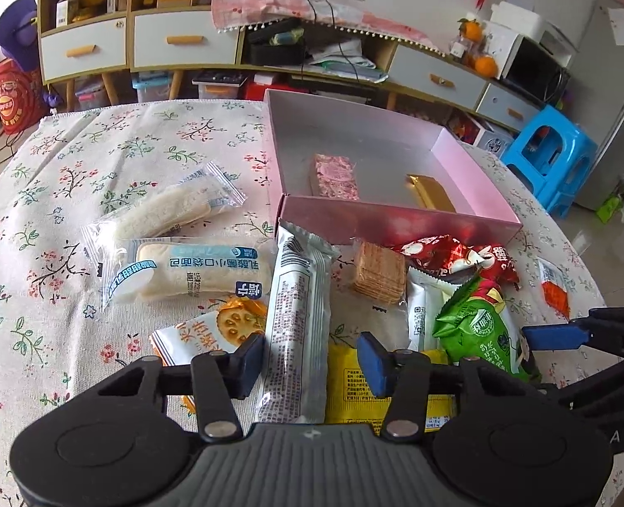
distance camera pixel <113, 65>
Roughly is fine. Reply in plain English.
I'd say 74 cm.
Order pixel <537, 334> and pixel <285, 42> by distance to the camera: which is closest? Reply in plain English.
Pixel <537, 334>, it seems.
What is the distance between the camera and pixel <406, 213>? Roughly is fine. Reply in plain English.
Maybe 22 cm.
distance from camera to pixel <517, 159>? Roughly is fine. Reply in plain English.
Roughly 116 cm from the viewpoint.
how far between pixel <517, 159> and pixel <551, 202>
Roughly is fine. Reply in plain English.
Just about 26 cm.
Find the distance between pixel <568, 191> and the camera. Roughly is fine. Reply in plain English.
About 105 cm.
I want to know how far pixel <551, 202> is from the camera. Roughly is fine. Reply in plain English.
Approximately 106 cm.
